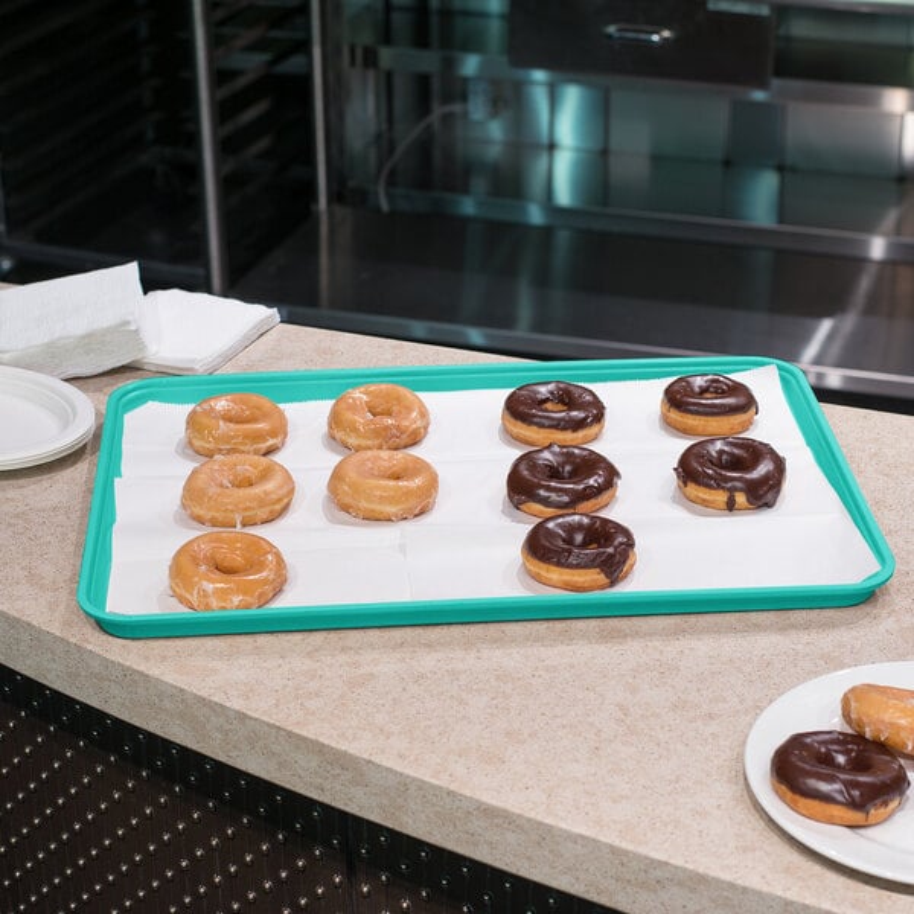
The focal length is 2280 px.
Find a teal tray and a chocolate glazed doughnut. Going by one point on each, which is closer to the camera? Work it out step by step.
Teal tray: pixel (462, 607), depth ≈ 176.5 cm
Chocolate glazed doughnut: pixel (838, 777), depth ≈ 155.6 cm
Depths: 155.6 < 176.5
Answer: chocolate glazed doughnut
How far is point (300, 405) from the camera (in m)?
2.099
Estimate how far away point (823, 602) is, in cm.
179.0
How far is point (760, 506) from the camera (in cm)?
189.0
